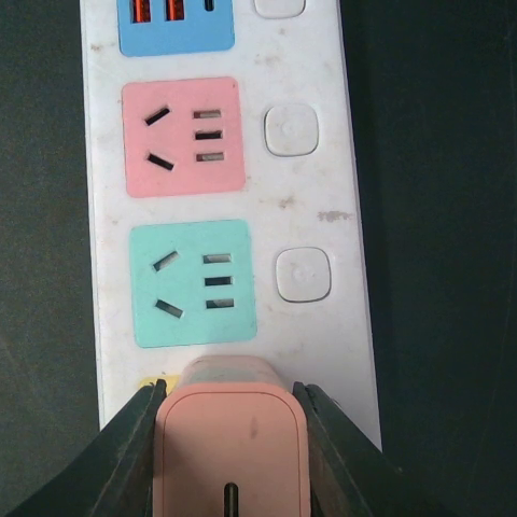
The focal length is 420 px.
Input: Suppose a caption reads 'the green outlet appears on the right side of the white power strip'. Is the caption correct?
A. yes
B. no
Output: B
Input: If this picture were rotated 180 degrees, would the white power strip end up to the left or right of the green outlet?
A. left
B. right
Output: A
